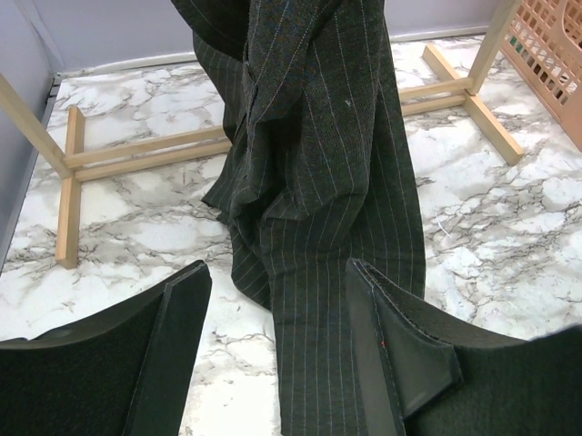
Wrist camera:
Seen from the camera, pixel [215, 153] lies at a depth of 20 inches.
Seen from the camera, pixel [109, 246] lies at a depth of 17 inches.
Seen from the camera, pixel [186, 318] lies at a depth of 5 inches.
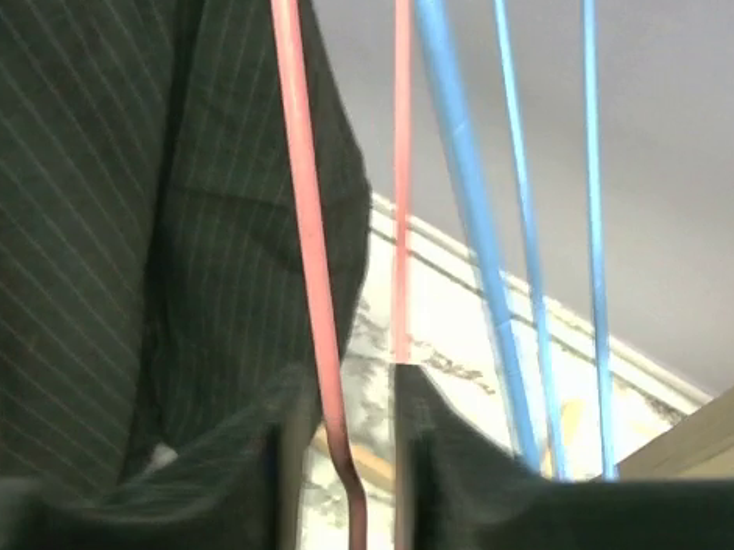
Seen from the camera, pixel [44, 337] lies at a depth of 12 inches.
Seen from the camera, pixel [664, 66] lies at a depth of 14 inches.
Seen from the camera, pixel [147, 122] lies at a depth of 13 inches.
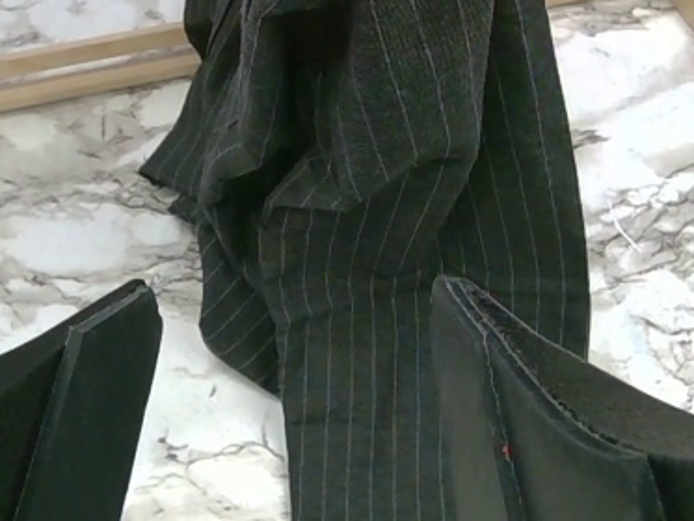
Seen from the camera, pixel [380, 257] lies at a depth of 13 inches.
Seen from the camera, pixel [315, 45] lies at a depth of 8 inches.
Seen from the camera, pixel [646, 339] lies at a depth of 16 inches.
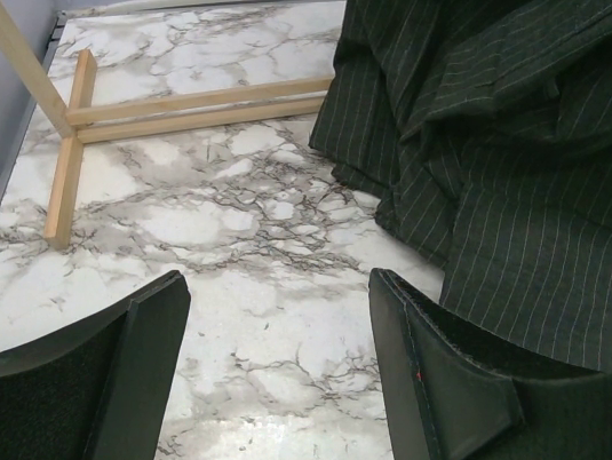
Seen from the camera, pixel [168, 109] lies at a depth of 18 inches.
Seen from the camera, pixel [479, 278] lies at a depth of 14 inches.
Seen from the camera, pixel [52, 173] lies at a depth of 19 inches.
